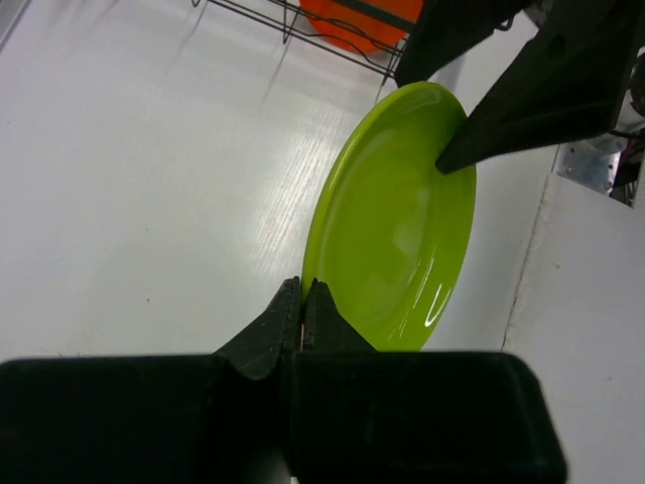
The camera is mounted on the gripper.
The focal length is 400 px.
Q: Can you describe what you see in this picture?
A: My wrist camera shows a green plate held up over a white surface, with another dark gripper touching it near a black wire rack that has something orange in it.
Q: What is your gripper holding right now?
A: I'm holding a green plate by its edge.
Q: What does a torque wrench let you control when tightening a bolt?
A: It lets you control how much turning force is applied to the bolt.
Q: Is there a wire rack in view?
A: Yes, a black one.
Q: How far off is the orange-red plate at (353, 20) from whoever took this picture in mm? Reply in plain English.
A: The camera is 480 millimeters from the orange-red plate at (353, 20).
